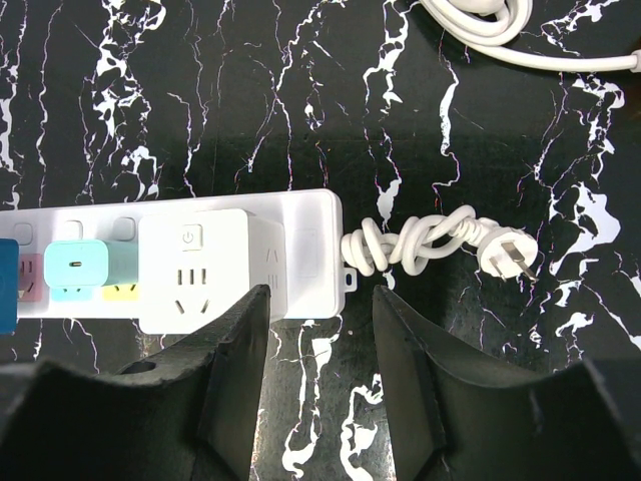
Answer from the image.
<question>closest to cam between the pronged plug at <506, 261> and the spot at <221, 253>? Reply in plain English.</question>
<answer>Should be the spot at <221, 253>.</answer>
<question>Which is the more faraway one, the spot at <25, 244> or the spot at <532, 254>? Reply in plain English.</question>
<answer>I think the spot at <25, 244>.</answer>
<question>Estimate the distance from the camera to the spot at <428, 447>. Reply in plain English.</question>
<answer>0.072 m.</answer>
